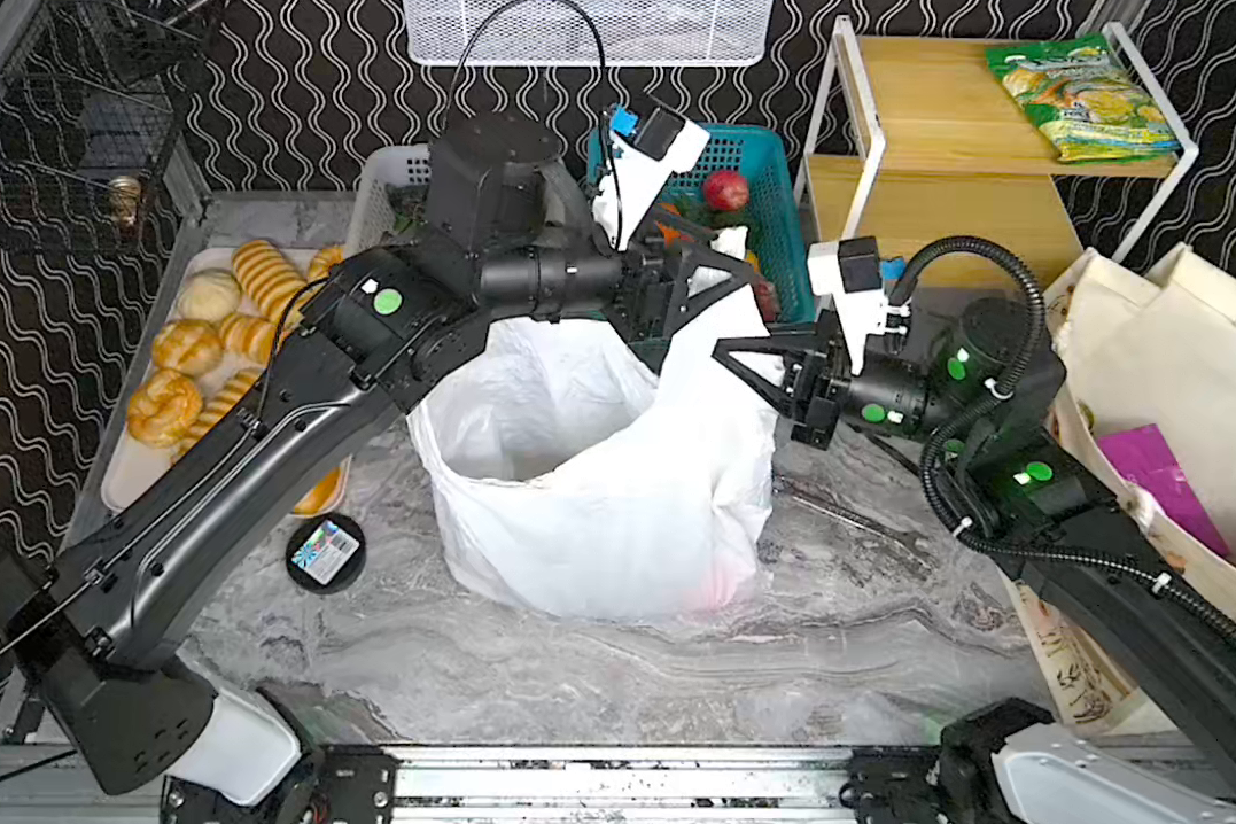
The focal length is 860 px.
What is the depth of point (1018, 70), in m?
0.84
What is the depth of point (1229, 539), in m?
0.78
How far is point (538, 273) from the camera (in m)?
0.53
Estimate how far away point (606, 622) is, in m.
0.86
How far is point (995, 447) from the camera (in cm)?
57.6
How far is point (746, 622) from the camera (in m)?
0.86
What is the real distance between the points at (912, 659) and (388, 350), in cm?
67.4
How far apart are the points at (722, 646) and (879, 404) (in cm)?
36.8
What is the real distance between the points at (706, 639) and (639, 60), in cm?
60.7
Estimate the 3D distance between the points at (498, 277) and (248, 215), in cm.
81.6
